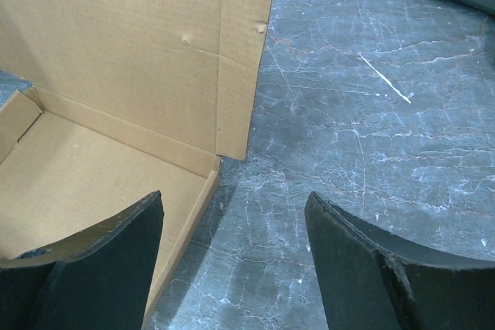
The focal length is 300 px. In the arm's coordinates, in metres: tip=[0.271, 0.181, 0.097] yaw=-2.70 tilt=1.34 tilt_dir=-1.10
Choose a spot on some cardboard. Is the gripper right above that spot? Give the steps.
Cardboard: at (138, 65)
Where the gripper would land: (245, 235)
Error right in the picture ≈ -0.063 m
Error up in the picture ≈ 0.093 m
Picture right, in the arm's axes = (cos(yaw), sin(yaw)) = (cos(-2.70), sin(-2.70)) = (-0.904, -0.427)
Picture up, in the arm's axes = (-sin(yaw), cos(yaw)) = (0.427, -0.904)
Move = error right × picture right + error up × picture up = -0.063 × (-0.904, -0.427) + 0.093 × (0.427, -0.904) = (0.097, -0.057) m
New position = tip + move = (0.271, 0.181) + (0.097, -0.057) = (0.368, 0.124) m
Distance to move = √(0.097² + (-0.057)²) = 0.113 m
Lined up (within 0.02 m)? 0.113 ≥ 0.02, so no
